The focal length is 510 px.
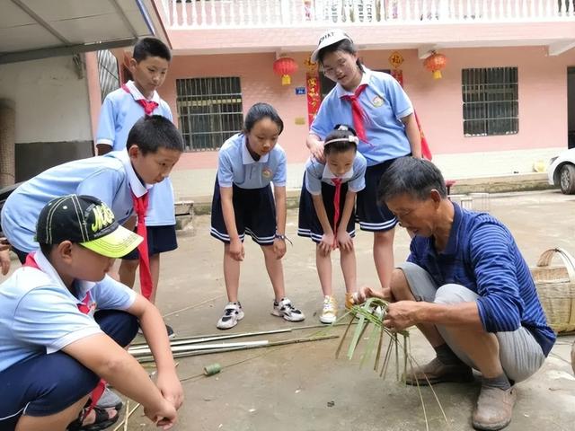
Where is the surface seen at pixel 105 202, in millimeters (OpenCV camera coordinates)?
(-724, -52, 2037)

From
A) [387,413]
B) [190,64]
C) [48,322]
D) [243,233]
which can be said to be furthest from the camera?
[190,64]

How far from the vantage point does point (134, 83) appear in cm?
288

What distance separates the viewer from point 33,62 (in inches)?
247

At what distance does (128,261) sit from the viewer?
276cm

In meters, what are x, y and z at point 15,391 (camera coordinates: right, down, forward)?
(-0.75, 0.49, 1.41)

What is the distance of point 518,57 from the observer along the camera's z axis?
10727mm

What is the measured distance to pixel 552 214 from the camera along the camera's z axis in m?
6.88

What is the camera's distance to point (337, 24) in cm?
964

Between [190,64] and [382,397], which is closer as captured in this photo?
[382,397]

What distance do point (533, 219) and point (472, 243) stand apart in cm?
532

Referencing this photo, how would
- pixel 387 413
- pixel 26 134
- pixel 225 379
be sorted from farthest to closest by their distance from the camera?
pixel 26 134 > pixel 225 379 > pixel 387 413

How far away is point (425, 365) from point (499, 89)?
32.6 ft

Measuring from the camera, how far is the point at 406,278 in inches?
79.7

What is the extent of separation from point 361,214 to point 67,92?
480 cm

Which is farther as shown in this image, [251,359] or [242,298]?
[242,298]

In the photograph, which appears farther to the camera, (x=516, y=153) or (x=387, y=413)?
(x=516, y=153)

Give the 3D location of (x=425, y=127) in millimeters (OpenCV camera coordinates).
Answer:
(2860, -1836, 10617)

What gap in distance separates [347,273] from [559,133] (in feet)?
32.4

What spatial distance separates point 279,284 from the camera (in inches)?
125

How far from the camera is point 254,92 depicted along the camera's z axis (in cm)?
997

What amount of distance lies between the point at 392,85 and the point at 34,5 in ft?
11.8

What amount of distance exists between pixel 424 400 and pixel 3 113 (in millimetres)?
5870
